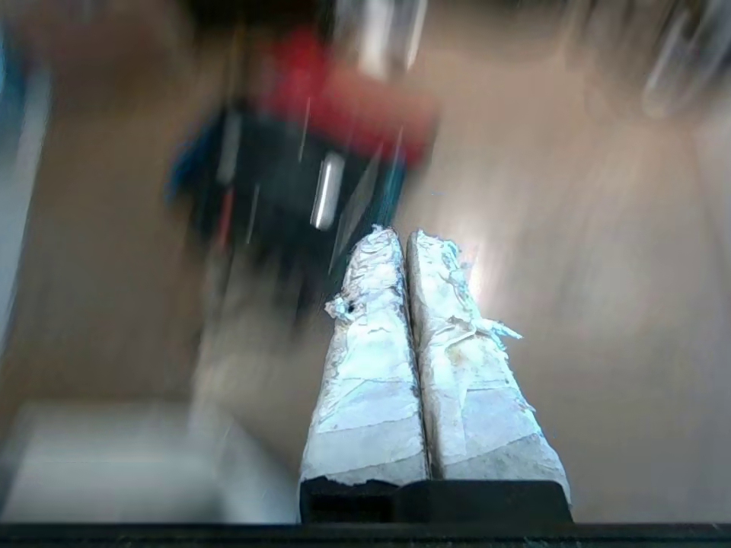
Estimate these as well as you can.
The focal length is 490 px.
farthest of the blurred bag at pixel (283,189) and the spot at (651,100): the spot at (651,100)
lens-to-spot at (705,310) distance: 27.3 inches
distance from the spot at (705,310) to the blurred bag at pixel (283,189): 24.4 inches
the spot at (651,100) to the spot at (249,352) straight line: 29.6 inches
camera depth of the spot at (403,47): 33.5 inches
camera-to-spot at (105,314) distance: 30.7 inches
